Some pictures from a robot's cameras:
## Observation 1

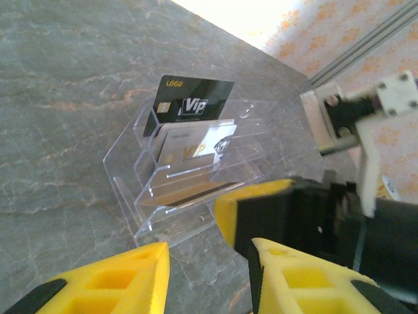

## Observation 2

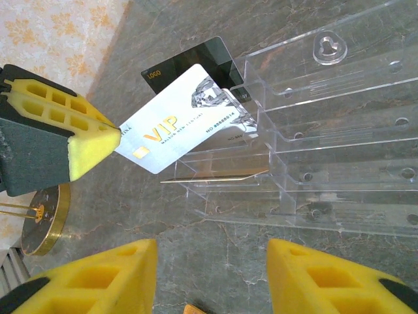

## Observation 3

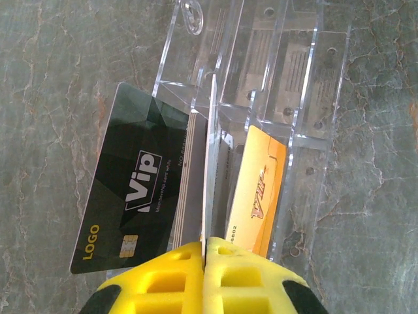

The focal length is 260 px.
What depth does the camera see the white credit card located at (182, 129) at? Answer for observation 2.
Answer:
~18.6 centimeters
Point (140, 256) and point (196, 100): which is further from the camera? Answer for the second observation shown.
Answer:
point (196, 100)
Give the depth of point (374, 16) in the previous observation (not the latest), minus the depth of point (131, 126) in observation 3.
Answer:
10.9 centimeters
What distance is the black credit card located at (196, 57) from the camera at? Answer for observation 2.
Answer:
~18.6 centimeters
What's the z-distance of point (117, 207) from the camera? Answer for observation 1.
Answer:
~23.6 centimeters
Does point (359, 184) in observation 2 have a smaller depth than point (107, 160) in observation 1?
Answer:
yep
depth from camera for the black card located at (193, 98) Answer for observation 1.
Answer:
~21.5 centimeters
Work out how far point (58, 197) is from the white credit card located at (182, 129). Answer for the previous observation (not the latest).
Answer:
~40.6 centimeters
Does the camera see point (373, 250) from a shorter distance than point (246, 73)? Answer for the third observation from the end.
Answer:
yep
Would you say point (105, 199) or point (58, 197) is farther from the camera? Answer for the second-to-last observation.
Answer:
point (58, 197)
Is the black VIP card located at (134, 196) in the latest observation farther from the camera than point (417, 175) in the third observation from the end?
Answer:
nope
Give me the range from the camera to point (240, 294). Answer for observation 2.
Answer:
~22.3 centimeters
